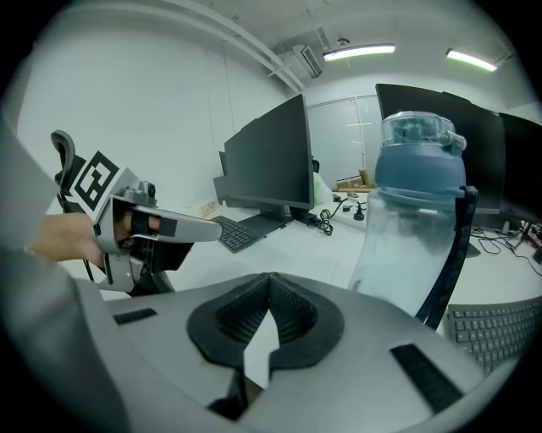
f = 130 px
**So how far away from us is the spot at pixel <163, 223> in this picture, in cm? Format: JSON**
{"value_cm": 9.9}

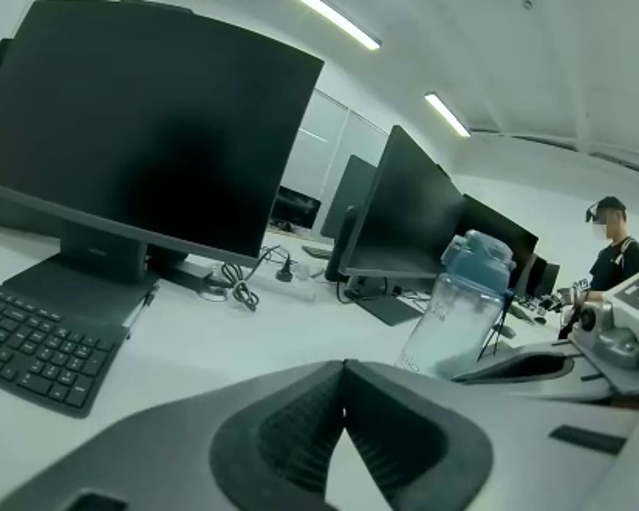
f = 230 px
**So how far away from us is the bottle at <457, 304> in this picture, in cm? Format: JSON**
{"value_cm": 21.2}

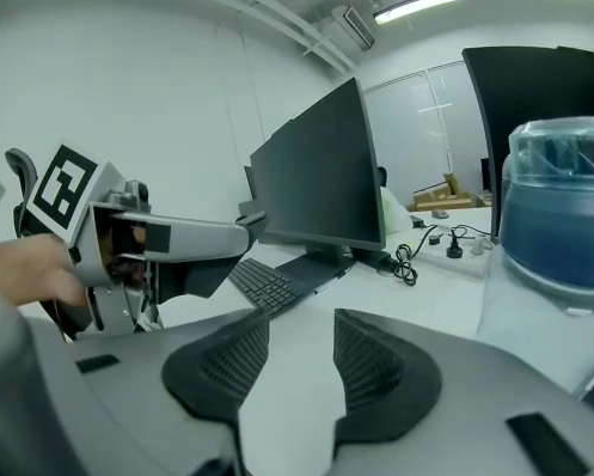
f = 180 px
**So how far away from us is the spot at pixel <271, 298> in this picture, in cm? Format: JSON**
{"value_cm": 43.4}

